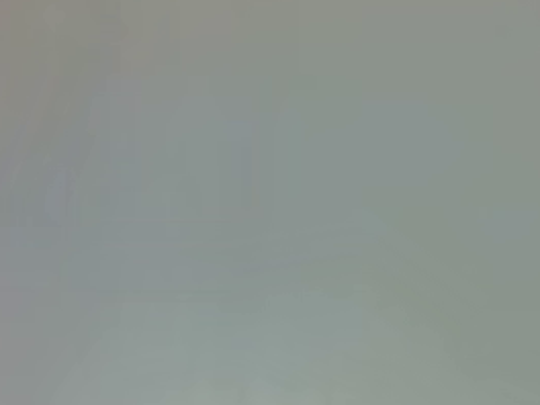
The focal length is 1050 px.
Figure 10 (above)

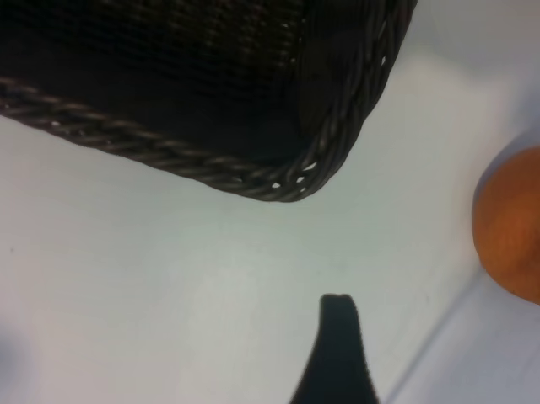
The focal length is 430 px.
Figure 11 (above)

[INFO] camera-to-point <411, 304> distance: 264 mm
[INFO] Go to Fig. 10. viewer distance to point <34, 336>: 269 mm
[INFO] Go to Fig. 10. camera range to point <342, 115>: 259 mm
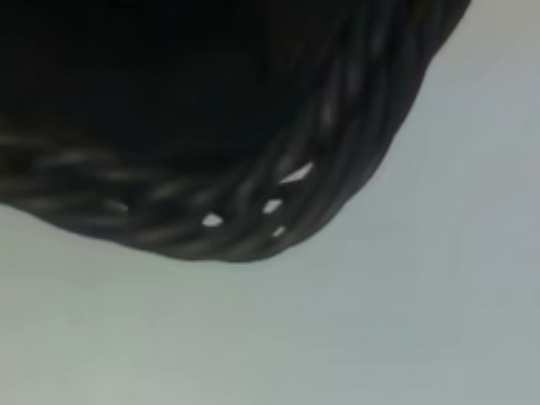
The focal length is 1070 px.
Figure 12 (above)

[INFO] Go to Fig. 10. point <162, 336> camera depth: 265 mm
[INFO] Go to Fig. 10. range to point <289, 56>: 261 mm
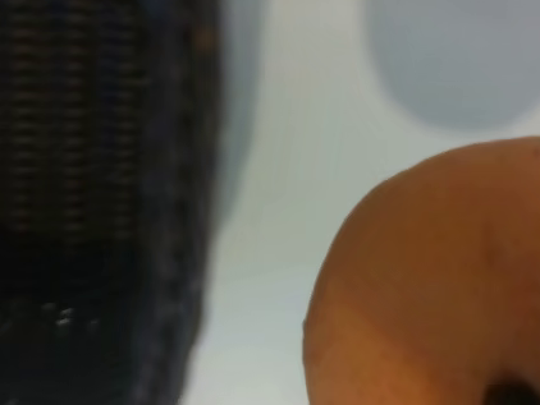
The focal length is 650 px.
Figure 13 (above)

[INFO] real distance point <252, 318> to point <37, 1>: 150 mm
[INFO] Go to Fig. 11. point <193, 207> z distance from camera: 263 mm
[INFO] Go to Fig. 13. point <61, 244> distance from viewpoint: 265 mm
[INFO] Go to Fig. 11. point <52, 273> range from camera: 270 mm
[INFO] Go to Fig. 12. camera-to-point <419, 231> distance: 261 mm
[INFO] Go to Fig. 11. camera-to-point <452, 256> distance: 260 mm
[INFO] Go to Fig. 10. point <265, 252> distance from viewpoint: 262 mm
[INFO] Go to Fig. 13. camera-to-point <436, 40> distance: 262 mm
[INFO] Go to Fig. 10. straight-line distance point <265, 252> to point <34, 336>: 62 mm
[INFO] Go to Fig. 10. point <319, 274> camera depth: 260 mm
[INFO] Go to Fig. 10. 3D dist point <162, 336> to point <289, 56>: 76 mm
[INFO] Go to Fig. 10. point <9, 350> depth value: 270 mm
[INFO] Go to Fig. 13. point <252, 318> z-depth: 277 mm
